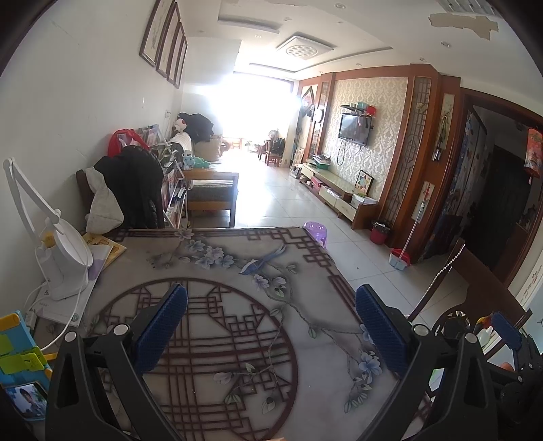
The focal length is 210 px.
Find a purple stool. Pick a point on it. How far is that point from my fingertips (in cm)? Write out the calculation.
Where the fingertips would meet: pixel (271, 283), depth ≈ 13.1 cm
Purple stool: pixel (319, 230), depth ≈ 196.5 cm
Forward = object depth − fingertip depth = 196.5 − 13.1 = 183.4 cm
Right of the fingertips ≈ 45.6 cm
Down from the fingertips ≈ -1.7 cm
Straight-line distance = √(forward² + right² + down²) = √(183.4² + 45.6² + (-1.7)²) = 189.0 cm
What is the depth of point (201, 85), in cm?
269.1
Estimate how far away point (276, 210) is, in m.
2.712
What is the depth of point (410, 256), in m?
2.015
